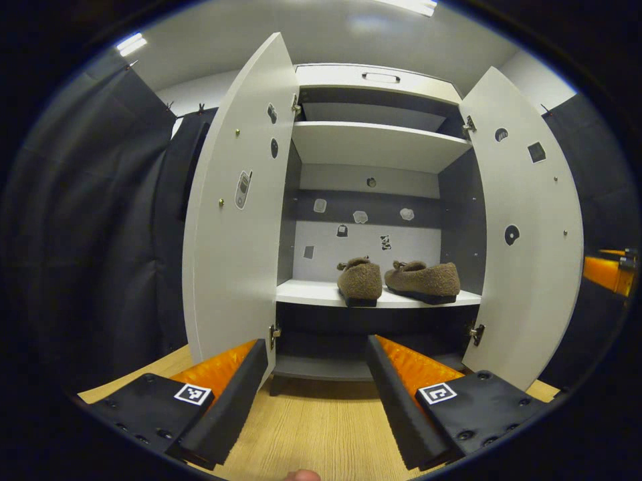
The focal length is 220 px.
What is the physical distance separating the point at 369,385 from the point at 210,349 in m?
0.499

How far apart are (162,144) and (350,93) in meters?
0.894

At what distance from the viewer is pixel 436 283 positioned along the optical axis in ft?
1.160

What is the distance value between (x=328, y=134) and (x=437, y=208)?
46.0 cm

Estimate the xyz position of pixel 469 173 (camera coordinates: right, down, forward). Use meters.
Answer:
(0.417, -0.217, 0.470)

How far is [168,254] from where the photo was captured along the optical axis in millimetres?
744

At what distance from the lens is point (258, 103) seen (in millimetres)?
225

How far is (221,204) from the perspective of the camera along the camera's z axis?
0.623 feet

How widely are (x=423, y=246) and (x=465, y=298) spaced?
311mm

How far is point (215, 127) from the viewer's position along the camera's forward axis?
0.516ft

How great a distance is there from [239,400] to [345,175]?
700 mm

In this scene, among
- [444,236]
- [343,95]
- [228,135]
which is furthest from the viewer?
[444,236]

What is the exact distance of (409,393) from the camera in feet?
0.228

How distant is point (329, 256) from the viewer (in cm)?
69.6

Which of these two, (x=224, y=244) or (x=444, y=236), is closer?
(x=224, y=244)

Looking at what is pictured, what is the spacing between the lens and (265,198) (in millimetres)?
324

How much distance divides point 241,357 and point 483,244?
1.828 feet

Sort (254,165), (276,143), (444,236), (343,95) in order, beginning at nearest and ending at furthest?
1. (254,165)
2. (276,143)
3. (343,95)
4. (444,236)

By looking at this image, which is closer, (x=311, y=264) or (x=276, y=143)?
(x=276, y=143)

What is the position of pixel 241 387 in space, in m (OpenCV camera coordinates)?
(-0.041, 0.085, 0.079)

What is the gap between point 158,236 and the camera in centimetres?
73.4

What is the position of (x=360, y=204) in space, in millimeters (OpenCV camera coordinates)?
(128, -135, 680)
